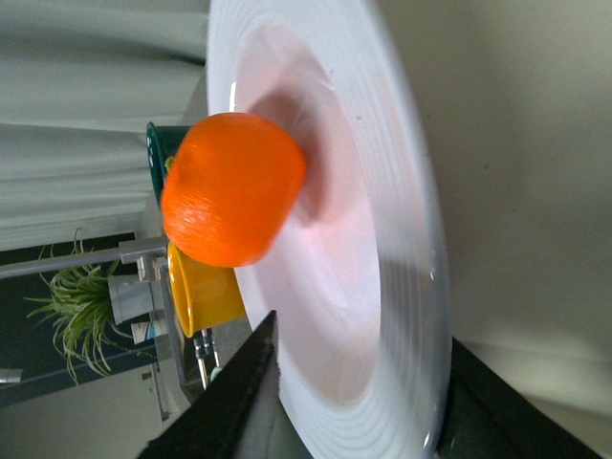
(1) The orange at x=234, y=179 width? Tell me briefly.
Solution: 2.1 in or so.
